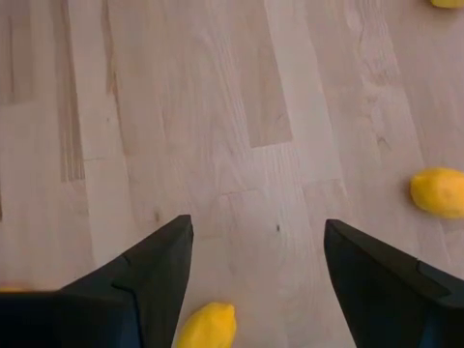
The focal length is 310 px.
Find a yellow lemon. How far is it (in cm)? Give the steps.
Location: (447, 189)
Edges: (447, 168), (447, 217)
Span in pixels = 217 − 168 = 49 px
Physical span ≈ 4.9 cm
Distance from the camera = focal length × physical span ÷ span in pixels = 310 × 4.9 ÷ 49 = 31.0 cm
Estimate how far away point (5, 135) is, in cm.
35.1
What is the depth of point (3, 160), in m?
0.35
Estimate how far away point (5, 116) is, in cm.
35.5
